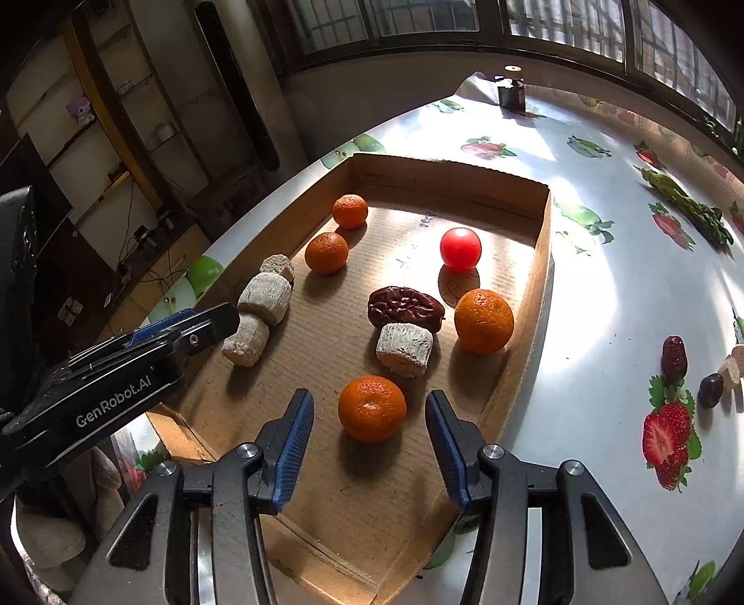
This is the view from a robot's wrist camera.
which farther the small dark date @ (394, 303) or the small orange @ (326, 252) = the small orange
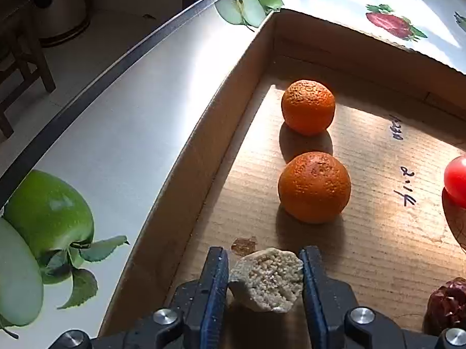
which farther the beige cut chunk @ (266, 279) or the cherry tomato @ (464, 177) = the cherry tomato
